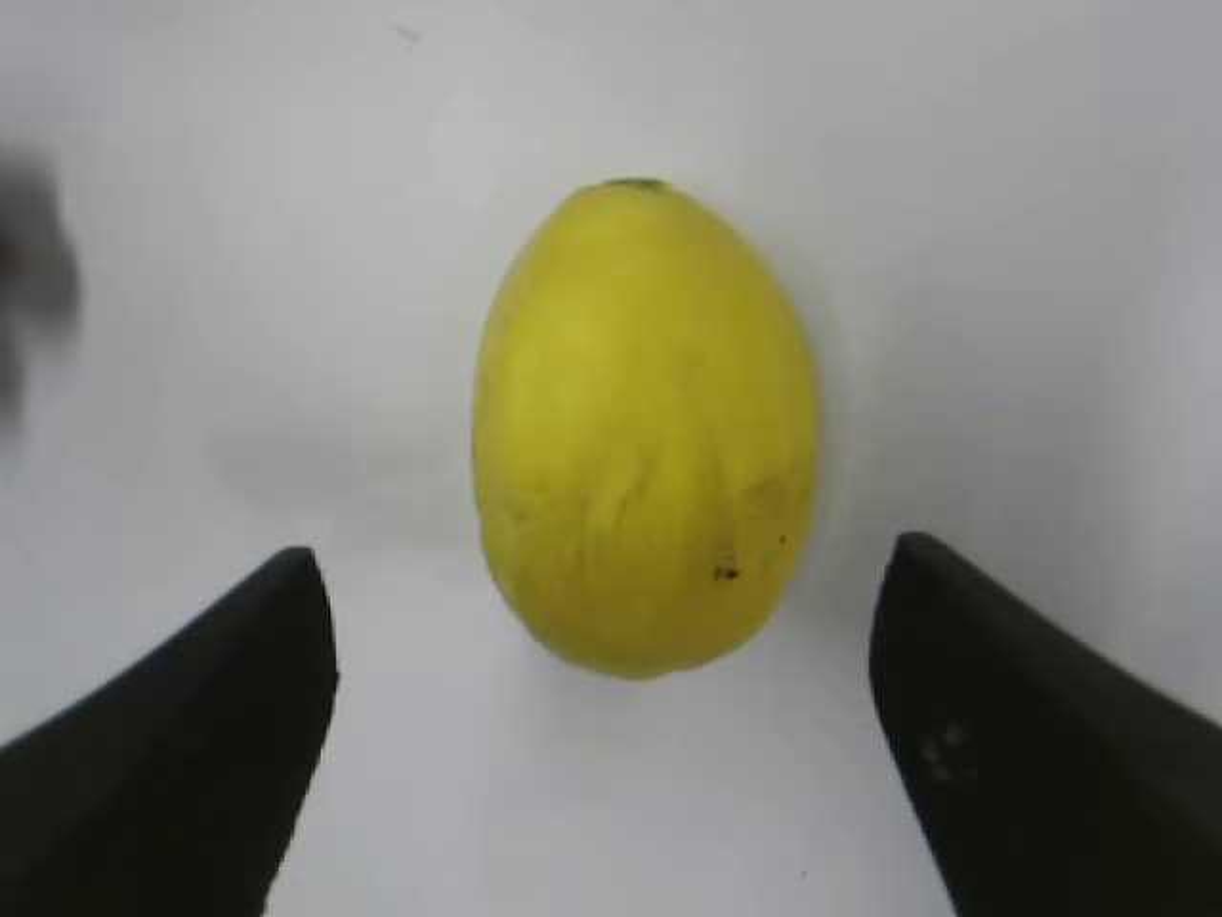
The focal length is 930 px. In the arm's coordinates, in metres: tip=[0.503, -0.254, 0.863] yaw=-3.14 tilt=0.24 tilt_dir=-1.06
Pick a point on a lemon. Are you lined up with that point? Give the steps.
Lemon: at (644, 430)
Where the gripper would land: (609, 606)
Error right in the image ~ 0.004 m
Error up in the image ~ 0.024 m
Image right, in the arm's axes = (cos(yaw), sin(yaw)) = (cos(-3.14), sin(-3.14)) = (-1.000, -0.002)
Image up, in the arm's axes = (-sin(yaw), cos(yaw)) = (0.002, -1.000)
Move = error right * image right + error up * image up = 0.004 * (-1.000, -0.002) + 0.024 * (0.002, -1.000) = (-0.004, -0.024) m
Target = tip + move = (0.503, -0.254) + (-0.004, -0.024) = (0.499, -0.278) m
Length of the move = sqrt((-0.004)**2 + (-0.024)**2) = 0.024 m
Lined up (within 0.02 m)? 0.024 >= 0.02, so no
